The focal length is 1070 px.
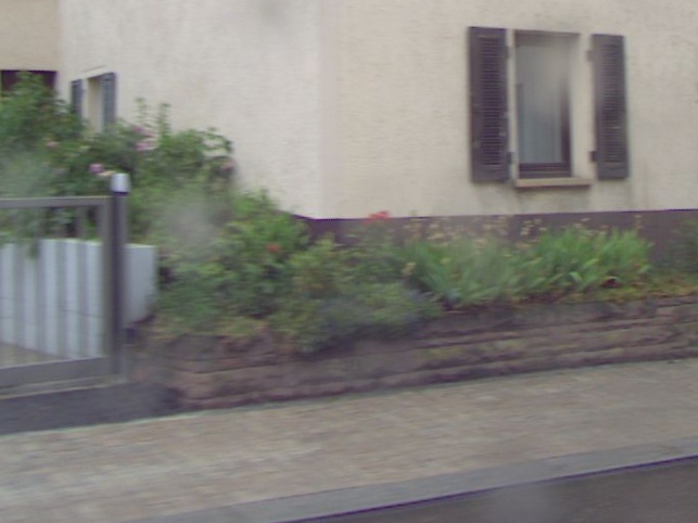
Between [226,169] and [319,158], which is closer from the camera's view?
[319,158]

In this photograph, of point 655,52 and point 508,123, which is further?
point 655,52

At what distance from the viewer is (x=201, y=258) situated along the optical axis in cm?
750

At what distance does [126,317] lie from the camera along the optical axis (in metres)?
7.45

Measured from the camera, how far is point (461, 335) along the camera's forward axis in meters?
8.06

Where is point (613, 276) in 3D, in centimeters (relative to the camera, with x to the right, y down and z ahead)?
(218, 10, 897)

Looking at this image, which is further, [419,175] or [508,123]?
[508,123]

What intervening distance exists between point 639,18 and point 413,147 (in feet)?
9.37

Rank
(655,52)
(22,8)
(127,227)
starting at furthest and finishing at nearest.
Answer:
(22,8) > (655,52) > (127,227)

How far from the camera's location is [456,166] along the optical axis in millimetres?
8951

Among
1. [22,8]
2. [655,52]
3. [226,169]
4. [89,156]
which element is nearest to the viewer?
[89,156]

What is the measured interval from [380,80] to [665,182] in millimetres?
3329

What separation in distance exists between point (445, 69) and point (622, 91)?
2058mm

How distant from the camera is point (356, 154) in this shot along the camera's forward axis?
848 cm

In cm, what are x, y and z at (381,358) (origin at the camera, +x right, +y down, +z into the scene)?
(22, 65, 767)

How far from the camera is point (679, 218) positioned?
983 centimetres

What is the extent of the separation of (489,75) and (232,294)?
10.5 ft

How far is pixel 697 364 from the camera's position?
864 cm

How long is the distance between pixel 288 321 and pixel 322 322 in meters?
0.25

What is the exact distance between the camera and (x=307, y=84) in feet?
27.1

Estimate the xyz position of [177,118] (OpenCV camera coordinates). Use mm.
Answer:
(-1725, -1376, 10587)

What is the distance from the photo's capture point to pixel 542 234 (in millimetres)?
8993

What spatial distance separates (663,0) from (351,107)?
3.67 metres
